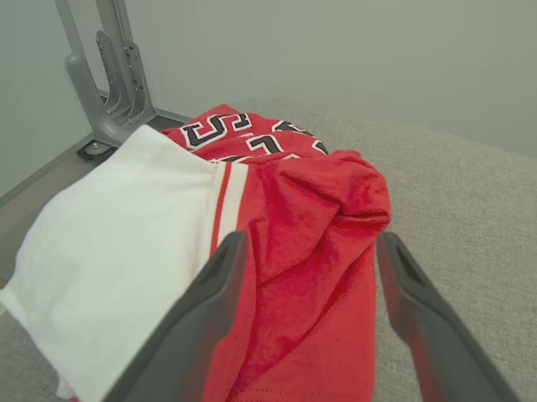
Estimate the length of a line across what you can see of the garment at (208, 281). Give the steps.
Actual size ≈ 18.9 cm
Endpoints: (16, 263), (374, 297)
Size in pixels = √((374 - 16)² + (297 - 263)²) = 360 px
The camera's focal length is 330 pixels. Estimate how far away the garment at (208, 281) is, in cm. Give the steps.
Depth = focal length · actual size / size in pixels = 330 · 18.9 / 360 = 17.3 cm
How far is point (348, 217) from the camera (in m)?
0.219
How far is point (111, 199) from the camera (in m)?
0.169
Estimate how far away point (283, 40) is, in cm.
61.9
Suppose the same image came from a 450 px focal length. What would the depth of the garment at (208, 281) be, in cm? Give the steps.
Depth = focal length · actual size / size in pixels = 450 · 18.9 / 360 = 23.6 cm
